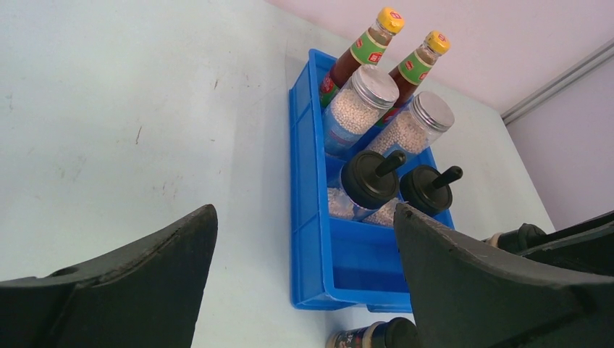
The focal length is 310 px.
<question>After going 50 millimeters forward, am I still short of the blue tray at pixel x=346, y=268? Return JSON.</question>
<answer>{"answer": true}</answer>
